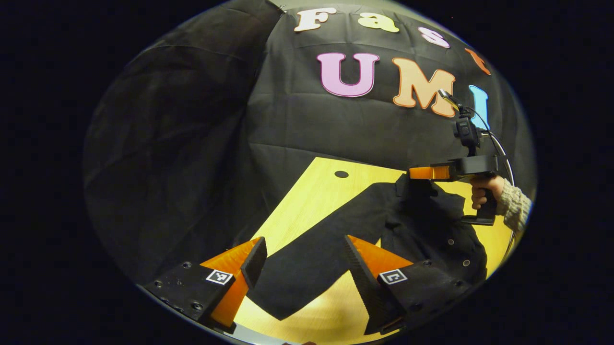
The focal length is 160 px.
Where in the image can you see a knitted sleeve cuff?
(515, 205)

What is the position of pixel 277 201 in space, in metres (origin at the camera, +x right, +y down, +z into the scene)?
(-0.197, 0.206, 1.007)

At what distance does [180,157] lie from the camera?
15.24 inches

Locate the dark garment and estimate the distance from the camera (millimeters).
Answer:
[421,225], 252 millimeters

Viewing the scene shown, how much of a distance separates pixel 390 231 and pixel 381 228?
0.072 feet

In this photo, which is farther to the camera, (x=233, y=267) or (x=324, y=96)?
(x=324, y=96)

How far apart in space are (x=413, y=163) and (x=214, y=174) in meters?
0.92

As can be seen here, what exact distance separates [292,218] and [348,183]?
0.759 ft

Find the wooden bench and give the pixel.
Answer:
(312, 196)

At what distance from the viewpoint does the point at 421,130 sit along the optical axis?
0.52m

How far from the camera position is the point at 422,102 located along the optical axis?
458mm

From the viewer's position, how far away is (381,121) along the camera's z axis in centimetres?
59.6

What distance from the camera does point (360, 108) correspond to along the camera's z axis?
61.0cm

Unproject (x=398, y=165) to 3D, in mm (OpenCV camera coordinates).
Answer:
(444, -48, 639)

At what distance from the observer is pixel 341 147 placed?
718 millimetres

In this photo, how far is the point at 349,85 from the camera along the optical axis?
578mm

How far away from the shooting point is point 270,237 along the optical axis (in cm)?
27.0

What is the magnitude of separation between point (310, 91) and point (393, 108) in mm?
415

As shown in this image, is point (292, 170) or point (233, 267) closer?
point (233, 267)

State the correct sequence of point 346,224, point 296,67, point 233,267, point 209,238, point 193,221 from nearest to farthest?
1. point 233,267
2. point 346,224
3. point 193,221
4. point 209,238
5. point 296,67
